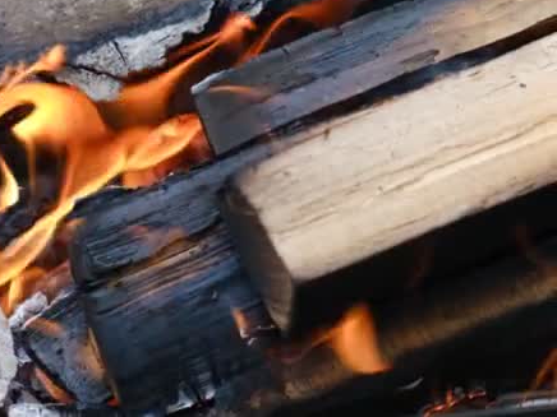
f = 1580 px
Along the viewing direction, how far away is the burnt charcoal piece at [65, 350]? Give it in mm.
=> approx. 778 mm
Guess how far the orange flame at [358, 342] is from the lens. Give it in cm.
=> approx. 72.5 cm
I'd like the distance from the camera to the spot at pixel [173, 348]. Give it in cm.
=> approx. 71.8 cm
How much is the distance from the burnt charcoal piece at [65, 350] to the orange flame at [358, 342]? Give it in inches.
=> approx. 5.8 in
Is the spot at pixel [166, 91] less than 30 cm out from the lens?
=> no
